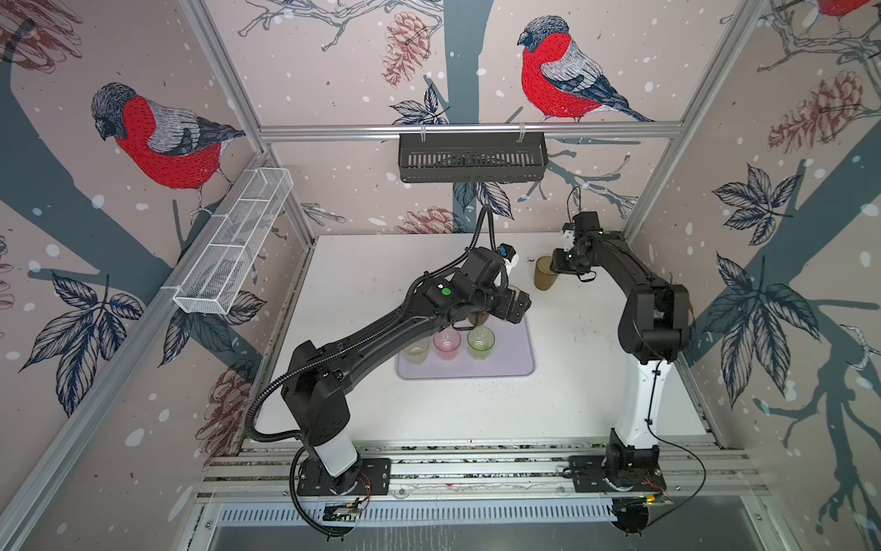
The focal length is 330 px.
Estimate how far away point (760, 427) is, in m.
0.735
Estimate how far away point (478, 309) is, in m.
0.636
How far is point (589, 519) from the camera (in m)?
0.700
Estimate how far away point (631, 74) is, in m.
0.858
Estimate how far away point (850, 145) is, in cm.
54.2
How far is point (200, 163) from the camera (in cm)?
76.6
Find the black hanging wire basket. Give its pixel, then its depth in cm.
(521, 157), 95.2 cm
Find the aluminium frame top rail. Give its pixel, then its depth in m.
(269, 132), 0.935 m
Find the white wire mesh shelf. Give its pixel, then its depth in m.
(215, 277), 0.724 m
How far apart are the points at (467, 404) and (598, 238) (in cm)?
51.5
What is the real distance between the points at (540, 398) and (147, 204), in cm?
95.4
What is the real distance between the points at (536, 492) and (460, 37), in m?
1.058
